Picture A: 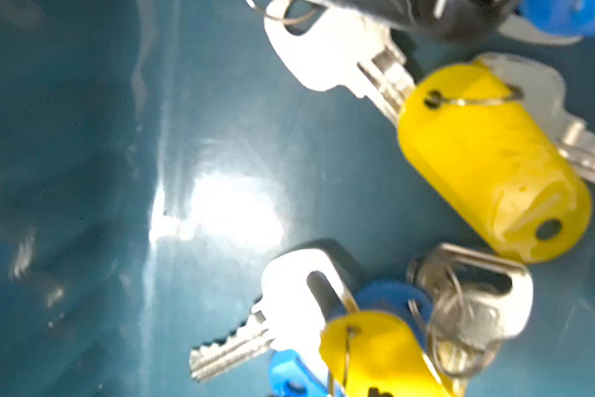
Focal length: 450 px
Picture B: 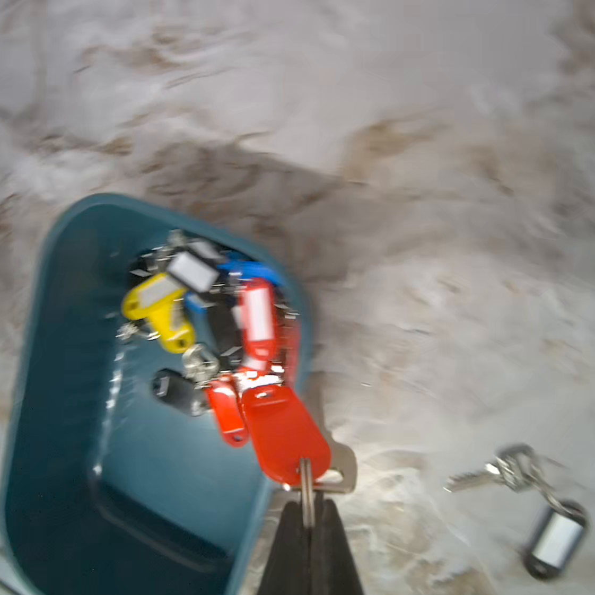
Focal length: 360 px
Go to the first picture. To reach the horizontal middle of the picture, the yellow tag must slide left.
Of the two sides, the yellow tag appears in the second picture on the left.
